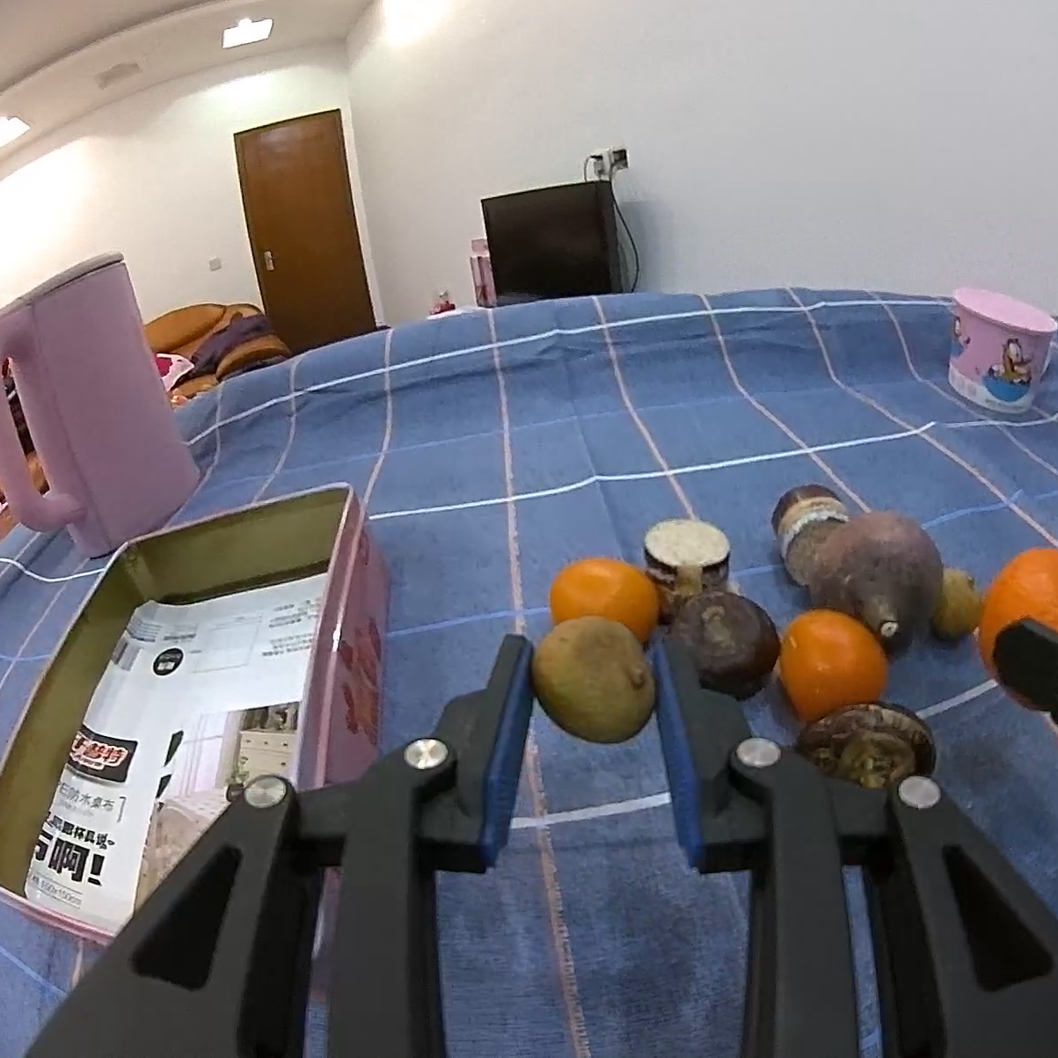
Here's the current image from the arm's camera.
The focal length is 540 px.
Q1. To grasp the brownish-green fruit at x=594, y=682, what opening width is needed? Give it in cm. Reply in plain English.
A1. The brownish-green fruit at x=594, y=682 is roughly 2.4 cm across.

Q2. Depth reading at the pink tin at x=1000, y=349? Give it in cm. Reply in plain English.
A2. In this image, the depth of the pink tin at x=1000, y=349 is roughly 31.9 cm.

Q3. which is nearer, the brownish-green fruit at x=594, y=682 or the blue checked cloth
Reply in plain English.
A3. Out of the brownish-green fruit at x=594, y=682 and the blue checked cloth, closest to the camera is the brownish-green fruit.

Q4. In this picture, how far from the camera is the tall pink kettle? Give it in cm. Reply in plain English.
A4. Relative to the camera, the tall pink kettle sits at a depth of 29.1 cm.

